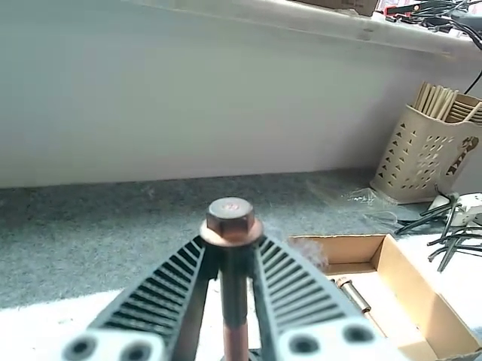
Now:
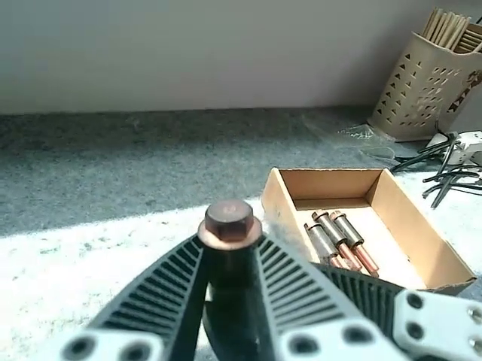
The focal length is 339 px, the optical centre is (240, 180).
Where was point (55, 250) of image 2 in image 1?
[71, 320]
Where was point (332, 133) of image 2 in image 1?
[336, 197]
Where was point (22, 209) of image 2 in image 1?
[43, 279]
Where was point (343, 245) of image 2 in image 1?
hidden
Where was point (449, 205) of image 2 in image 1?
[455, 268]
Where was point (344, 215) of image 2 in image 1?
[350, 281]
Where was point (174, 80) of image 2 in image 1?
[187, 151]
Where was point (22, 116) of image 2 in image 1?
[47, 188]
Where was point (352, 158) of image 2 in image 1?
[356, 221]
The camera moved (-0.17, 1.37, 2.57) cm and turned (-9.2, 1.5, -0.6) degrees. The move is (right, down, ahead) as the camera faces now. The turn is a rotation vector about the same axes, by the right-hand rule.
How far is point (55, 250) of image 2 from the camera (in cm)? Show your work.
In image 1: (71, 320)
Lens distortion: small
With the camera's turn undone = (71, 320) rotated by (9.2, -1.5, 0.6) degrees = (68, 259)
Disparity in x = 68 - 55 = 13 px
Pixels from centre = 68 - 240 = -172 px
Depth = (focal length · move right - pixels from centre · move ahead) / disparity = (339 · (-0.17) - (-172) · 2.57) / 13 = (-57.63 - (-442.04)) / 13 = 384.41 / 13 = 29.6 cm
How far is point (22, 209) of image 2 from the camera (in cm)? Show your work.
In image 1: (43, 279)
Lens distortion: small
With the camera's turn undone = (43, 279) rotated by (9.2, -1.5, 0.6) degrees = (37, 221)
Disparity in x = 37 - 22 = 15 px
Pixels from centre = 37 - 240 = -203 px
Depth = (focal length · move right - pixels from centre · move ahead) / disparity = (339 · (-0.17) - (-203) · 2.57) / 15 = (-57.63 - (-521.71)) / 15 = 464.08 / 15 = 30.9 cm
